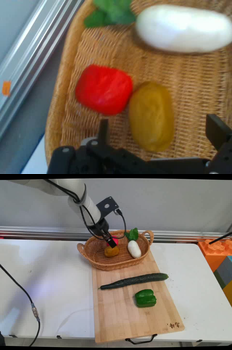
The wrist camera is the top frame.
To fit around the red pepper near 104,89, the fingers should spread 7 centimeters.
The estimated depth of the yellow-brown potato near 151,115 from the camera is 26 centimeters.
A straight line from the yellow-brown potato near 151,115 to the red pepper near 104,89 would be 7 centimeters long.
